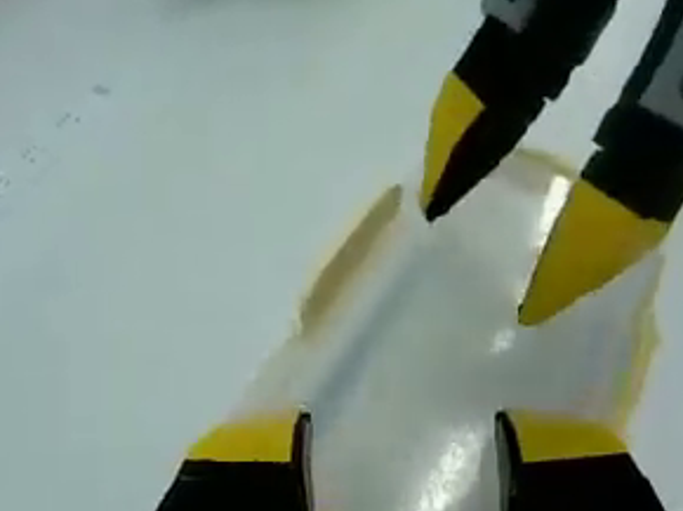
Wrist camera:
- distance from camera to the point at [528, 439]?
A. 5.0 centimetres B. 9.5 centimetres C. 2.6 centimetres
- B
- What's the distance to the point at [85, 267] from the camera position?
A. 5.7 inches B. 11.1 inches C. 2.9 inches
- B
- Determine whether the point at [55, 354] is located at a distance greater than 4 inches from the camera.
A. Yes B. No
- A
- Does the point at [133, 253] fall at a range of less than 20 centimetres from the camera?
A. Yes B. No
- B
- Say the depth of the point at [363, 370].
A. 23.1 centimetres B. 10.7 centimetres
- A
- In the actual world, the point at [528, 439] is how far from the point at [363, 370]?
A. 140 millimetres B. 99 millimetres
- A
